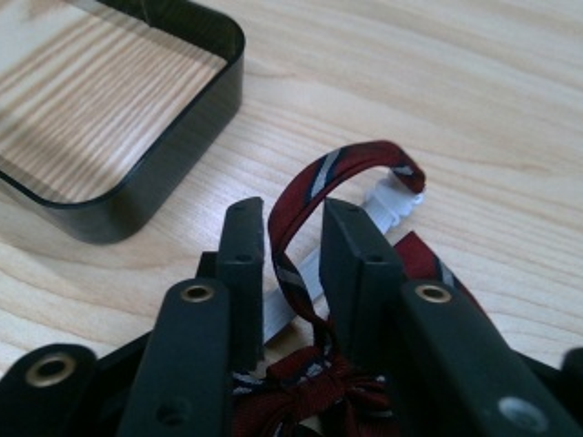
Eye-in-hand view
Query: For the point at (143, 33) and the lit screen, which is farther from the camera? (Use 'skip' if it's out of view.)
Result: skip
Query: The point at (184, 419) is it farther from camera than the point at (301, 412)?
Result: No.
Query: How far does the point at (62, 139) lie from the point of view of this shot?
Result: Approximately 146 mm.
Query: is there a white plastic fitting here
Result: Yes.
